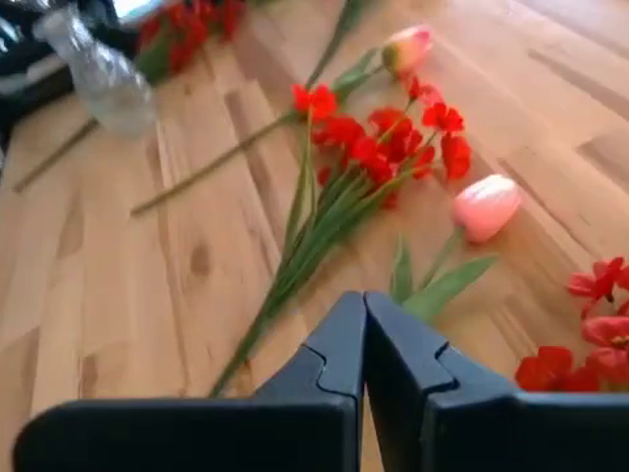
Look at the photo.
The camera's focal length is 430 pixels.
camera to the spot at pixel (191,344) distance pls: ~12.1 inches
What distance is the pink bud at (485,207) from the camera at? ~10.4 inches
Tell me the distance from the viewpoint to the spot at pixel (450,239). ~11.3 inches
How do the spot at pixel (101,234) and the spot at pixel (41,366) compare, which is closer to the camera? The spot at pixel (41,366)
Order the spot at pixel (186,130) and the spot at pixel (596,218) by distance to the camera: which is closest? The spot at pixel (596,218)
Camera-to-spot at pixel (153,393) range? ~11.6 inches
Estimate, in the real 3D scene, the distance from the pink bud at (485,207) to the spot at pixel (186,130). ~13.5 inches
